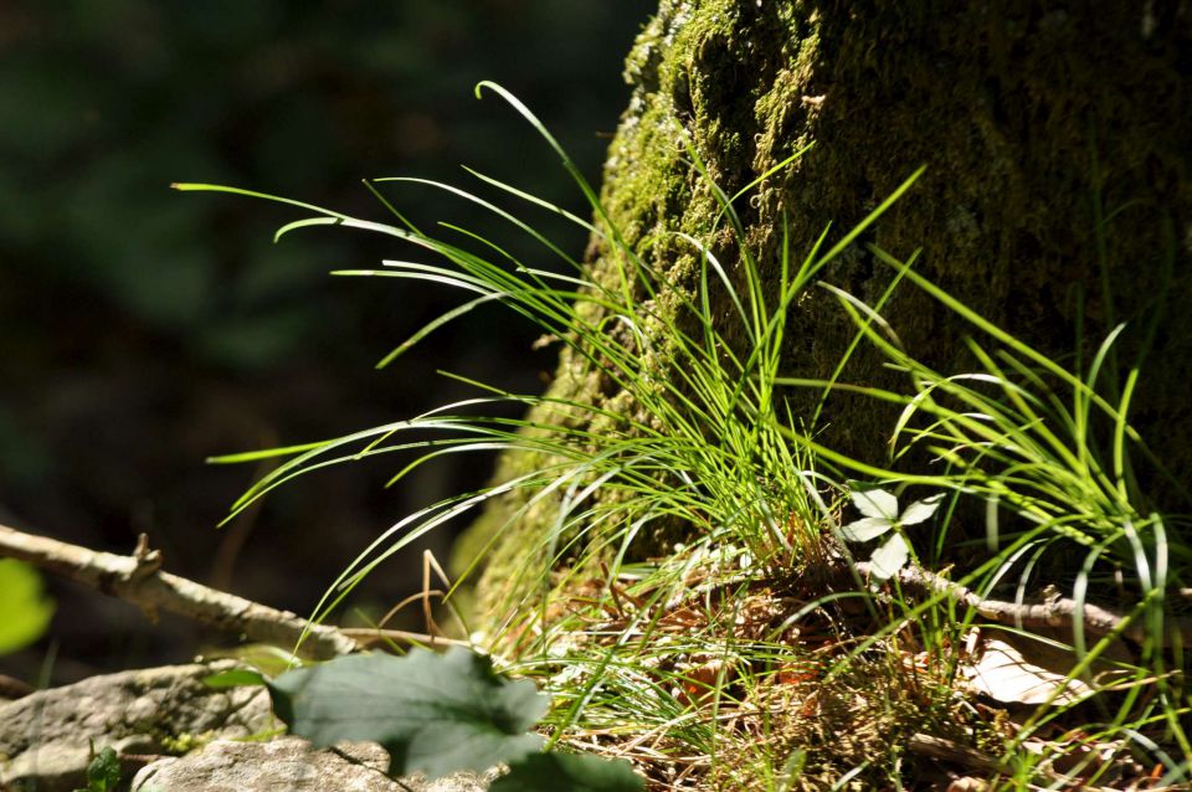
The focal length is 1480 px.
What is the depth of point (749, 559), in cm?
47.6
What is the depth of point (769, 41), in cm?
50.4
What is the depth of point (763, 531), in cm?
47.3
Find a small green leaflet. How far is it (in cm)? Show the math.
Pixel: (415, 709)
Opposite edges: (271, 694), (537, 721)
Apparent span = sqrt((537 - 271)**2 + (721 - 694)**2) = 267 px
True span ~ 7.0 cm
Depth = focal length * true span / apparent span = 1480 * 7.0 / 267 = 38.8 cm
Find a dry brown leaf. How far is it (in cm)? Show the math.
Pixel: (1024, 674)
Opposite edges: (961, 666), (1093, 689)
Apparent span = sqrt((1093 - 961)**2 + (689 - 666)**2) = 134 px
True span ~ 4.0 cm
Depth = focal length * true span / apparent span = 1480 * 4.0 / 134 = 44.2 cm
